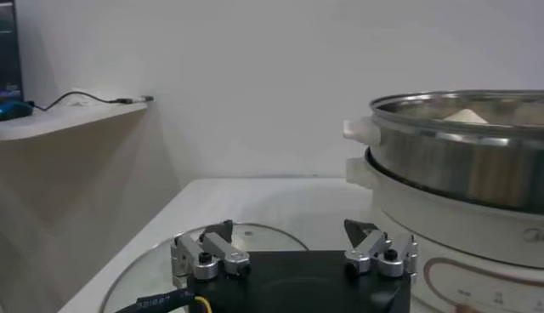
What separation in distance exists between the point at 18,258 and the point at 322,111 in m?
1.135

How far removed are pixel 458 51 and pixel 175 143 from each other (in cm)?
69.3

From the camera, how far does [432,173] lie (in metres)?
0.274

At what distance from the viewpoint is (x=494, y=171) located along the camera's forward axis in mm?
238

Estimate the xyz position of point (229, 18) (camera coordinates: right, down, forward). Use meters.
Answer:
(-0.097, -0.320, 0.627)

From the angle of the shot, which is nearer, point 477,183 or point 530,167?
point 530,167

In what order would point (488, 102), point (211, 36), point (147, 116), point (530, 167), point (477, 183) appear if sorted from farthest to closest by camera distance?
point (147, 116) > point (211, 36) > point (488, 102) > point (477, 183) > point (530, 167)

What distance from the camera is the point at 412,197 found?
0.296m

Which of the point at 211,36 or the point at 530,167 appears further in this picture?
the point at 211,36

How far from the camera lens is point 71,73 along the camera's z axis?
719 millimetres

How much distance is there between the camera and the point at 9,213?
89.8cm

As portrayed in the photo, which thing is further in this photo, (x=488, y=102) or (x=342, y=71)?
(x=342, y=71)

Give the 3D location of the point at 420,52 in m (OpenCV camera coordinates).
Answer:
(0.317, -0.232, 0.595)

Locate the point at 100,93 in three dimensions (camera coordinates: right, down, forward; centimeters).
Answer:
(-44.8, -17.7, 72.7)

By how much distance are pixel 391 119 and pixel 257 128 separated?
433mm

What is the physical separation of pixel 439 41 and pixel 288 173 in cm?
44.5

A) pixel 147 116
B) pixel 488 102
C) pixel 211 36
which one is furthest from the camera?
pixel 147 116

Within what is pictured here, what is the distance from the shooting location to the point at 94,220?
0.864 metres

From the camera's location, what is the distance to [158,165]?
77.4cm

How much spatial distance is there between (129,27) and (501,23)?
807 mm

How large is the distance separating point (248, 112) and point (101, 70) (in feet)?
1.285

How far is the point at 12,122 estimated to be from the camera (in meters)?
0.464

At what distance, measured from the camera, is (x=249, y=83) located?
670mm
